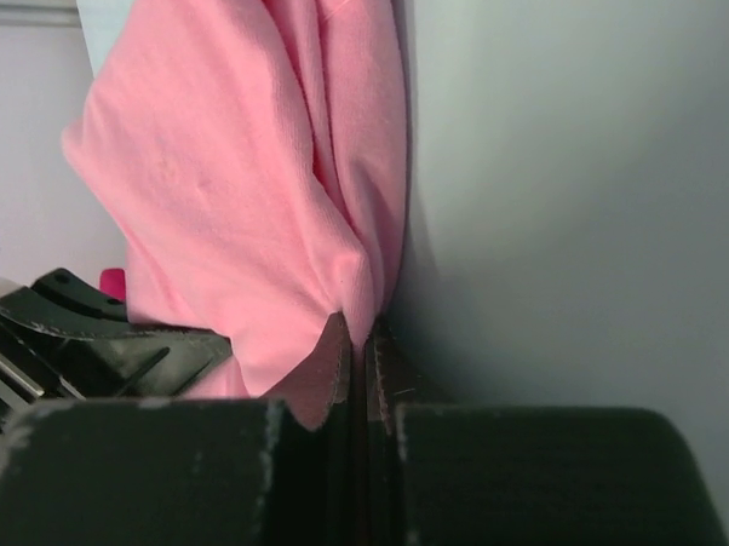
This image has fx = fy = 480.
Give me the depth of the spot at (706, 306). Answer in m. 0.069 metres or so.
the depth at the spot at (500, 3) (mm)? Close to 84 millimetres.
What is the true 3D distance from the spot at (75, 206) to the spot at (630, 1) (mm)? Looks like 765 millimetres.
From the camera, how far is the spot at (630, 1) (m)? I'd estimate 0.065 metres.
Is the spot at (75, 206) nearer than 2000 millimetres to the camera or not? yes
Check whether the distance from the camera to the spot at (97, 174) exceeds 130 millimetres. yes
